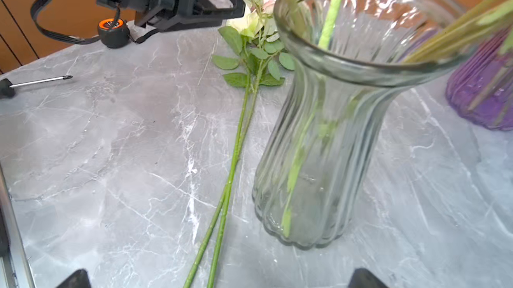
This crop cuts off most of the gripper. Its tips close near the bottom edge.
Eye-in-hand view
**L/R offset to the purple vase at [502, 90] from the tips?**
Right 14.0 in.

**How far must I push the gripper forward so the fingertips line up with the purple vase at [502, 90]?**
9.8 in.

